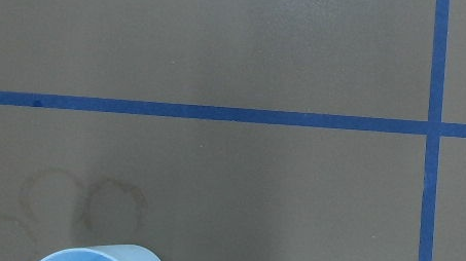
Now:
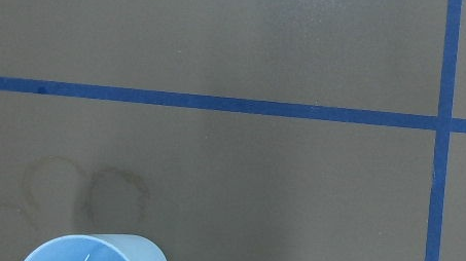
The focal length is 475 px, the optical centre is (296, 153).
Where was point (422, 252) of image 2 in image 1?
[415, 254]
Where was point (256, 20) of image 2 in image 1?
[248, 30]
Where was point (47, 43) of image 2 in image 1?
[41, 57]
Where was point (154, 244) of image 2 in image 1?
[153, 252]
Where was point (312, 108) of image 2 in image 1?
[305, 115]
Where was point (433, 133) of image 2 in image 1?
[424, 137]
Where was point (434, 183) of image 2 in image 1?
[426, 186]
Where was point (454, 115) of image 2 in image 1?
[444, 120]
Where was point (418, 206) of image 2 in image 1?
[410, 209]
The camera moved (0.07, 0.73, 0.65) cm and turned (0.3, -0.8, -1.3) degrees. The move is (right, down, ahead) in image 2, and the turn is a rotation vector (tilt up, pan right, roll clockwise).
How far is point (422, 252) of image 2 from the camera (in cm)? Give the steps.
In image 1: (415, 254)
Lens distortion: small
Without the rotation = (415, 254) rotated by (-0.3, 0.8, 1.3) degrees = (420, 260)
Parallax in y = 260 - 252 = 8 px, too small to triangulate
Estimated depth ≈ 34.1 cm
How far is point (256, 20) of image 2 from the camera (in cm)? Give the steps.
In image 1: (248, 30)
Lens distortion: small
Without the rotation = (248, 30) rotated by (-0.3, 0.8, 1.3) degrees = (258, 32)
Parallax in y = 32 - 20 = 12 px
Pixels from centre = 32 - 153 = -121 px
Depth = (focal length × move down - pixels from centre × move ahead) / parallax = (475 × 0.73 - (-121) × 0.65) / 12 = (346.75 - (-78.65)) / 12 = 425.4 / 12 = 35.4 cm
